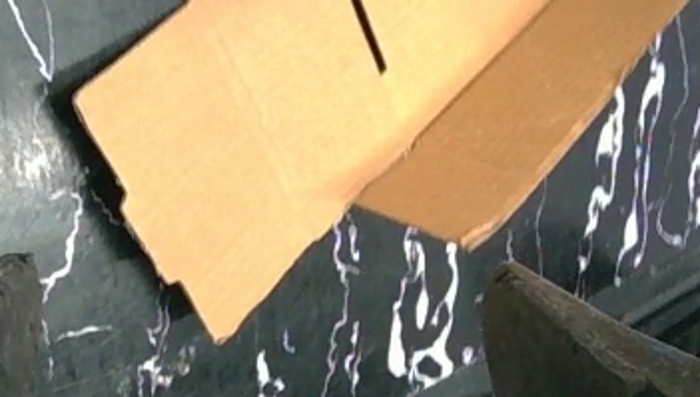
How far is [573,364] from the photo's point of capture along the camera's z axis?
0.11 metres

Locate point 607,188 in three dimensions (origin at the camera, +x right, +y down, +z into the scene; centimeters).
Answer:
(12.3, -0.5, 42.9)

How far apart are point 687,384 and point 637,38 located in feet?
0.81

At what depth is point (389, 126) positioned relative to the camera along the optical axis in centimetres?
30.1

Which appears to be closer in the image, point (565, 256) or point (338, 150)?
point (338, 150)

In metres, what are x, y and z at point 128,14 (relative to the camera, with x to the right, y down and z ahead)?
(-0.059, -0.049, 0.222)

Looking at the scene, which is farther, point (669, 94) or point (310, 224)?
point (669, 94)

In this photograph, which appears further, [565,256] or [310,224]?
[565,256]

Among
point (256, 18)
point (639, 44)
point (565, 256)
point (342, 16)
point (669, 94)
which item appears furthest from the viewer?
point (669, 94)

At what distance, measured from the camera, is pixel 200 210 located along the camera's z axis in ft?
0.81

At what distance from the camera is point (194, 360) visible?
262 millimetres

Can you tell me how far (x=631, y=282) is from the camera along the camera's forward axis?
46.7 centimetres

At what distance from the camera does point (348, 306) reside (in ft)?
1.01

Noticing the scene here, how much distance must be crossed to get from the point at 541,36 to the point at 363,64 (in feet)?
0.27

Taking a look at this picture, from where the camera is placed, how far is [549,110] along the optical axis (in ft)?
0.97

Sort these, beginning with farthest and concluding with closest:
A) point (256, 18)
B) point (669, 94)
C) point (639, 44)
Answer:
point (669, 94), point (639, 44), point (256, 18)

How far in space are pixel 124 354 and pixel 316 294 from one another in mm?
75

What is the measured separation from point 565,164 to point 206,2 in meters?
0.21

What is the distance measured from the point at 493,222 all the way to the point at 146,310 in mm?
105

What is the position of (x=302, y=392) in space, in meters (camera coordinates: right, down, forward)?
(-0.017, 0.067, 0.300)

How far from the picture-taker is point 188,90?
0.24m

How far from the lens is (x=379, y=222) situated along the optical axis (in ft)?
1.02

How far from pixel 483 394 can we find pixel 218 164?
0.664ft
